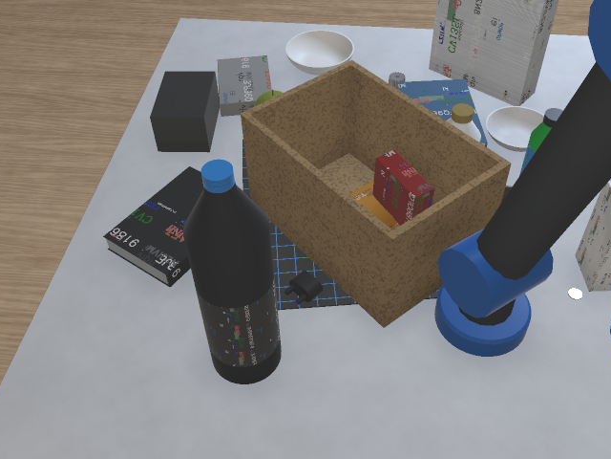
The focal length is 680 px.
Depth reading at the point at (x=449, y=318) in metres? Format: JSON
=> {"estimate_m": 0.843}
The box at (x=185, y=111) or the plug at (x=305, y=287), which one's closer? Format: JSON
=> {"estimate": "plug"}
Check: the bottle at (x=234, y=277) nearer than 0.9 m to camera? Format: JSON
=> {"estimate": true}
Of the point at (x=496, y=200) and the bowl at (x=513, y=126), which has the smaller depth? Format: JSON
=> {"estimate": "point at (x=496, y=200)"}
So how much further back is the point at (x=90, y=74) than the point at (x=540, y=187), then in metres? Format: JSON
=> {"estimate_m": 2.153}
